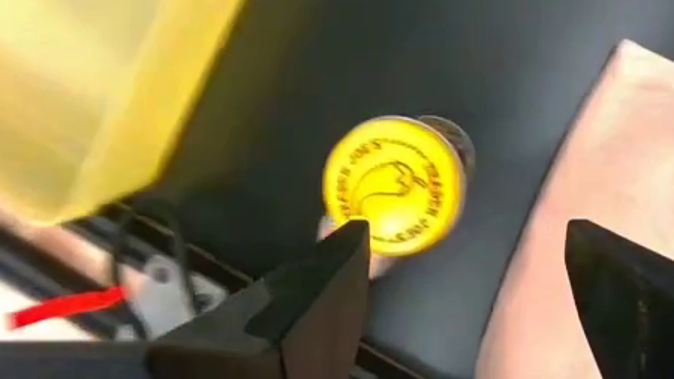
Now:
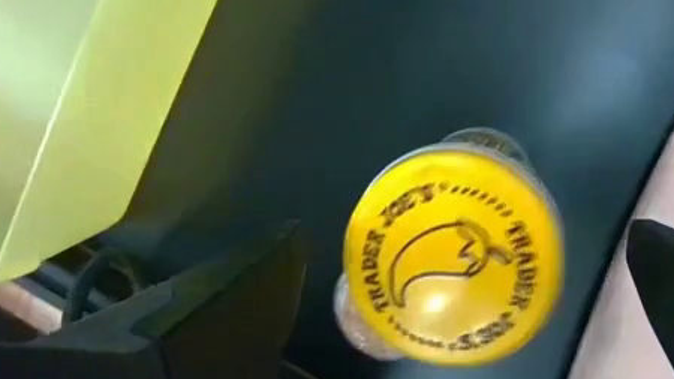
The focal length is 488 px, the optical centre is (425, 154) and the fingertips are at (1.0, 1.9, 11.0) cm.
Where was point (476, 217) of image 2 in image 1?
[406, 159]
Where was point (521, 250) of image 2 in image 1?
[433, 180]
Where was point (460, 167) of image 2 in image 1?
[400, 128]
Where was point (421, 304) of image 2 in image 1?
[372, 213]
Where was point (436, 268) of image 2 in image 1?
[382, 190]
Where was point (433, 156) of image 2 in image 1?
[384, 121]
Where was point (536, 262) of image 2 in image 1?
[442, 188]
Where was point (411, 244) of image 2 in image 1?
[367, 174]
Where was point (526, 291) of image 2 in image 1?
[436, 205]
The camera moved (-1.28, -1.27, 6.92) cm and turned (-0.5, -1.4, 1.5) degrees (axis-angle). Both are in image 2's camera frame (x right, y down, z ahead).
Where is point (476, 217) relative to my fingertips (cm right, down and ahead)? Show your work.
In image 1: (406, 159)
Lens distortion: small
With the camera's turn undone = (406, 159) rotated by (0.5, 1.4, -1.5) degrees = (418, 155)
Disparity in y = 155 - 217 = -62 px
Pixels from centre = 155 - 154 = 1 px
Depth = (focal length * move down - pixels from centre * move ahead) / disparity = (488 * (-1.27) - 1 * 6.92) / (-62) = (-619.76 - 6.92) / (-62) = -626.68 / (-62) = 10.1 cm
Right of the camera = (x - centre x) * depth / focal length = (476 - 425) * 10.1 / 488 = 1.1 cm
Down from the camera = (y - centre y) * depth / focal length = (217 - 154) * 10.1 / 488 = 1.3 cm
From the fingertips = (right, down, depth) - fingertips = (1.1, 1.3, 10.1) - (1.0, 1.9, 11.0) = (0.1, -0.6, -0.9) cm
Between the fingers? yes
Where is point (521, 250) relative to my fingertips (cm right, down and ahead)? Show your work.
In image 1: (433, 180)
Lens distortion: small
With the camera's turn undone = (433, 180) rotated by (0.5, 1.4, -1.5) degrees = (446, 175)
Disparity in x = 446 - 521 = -75 px
Pixels from centre = 446 - 425 = 21 px
Depth = (focal length * move right - pixels from centre * move ahead) / disparity = (488 * (-1.28) - 21 * 6.92) / (-75) = (-624.64 - 145.32) / (-75) = -769.96 / (-75) = 10.3 cm
Right of the camera = (x - centre x) * depth / focal length = (521 - 425) * 10.3 / 488 = 2.0 cm
Down from the camera = (y - centre y) * depth / focal length = (250 - 154) * 10.3 / 488 = 2.0 cm
From the fingertips = (right, down, depth) - fingertips = (2.0, 2.0, 10.3) - (1.0, 1.9, 11.0) = (1.0, 0.1, -0.7) cm
Between the fingers? yes
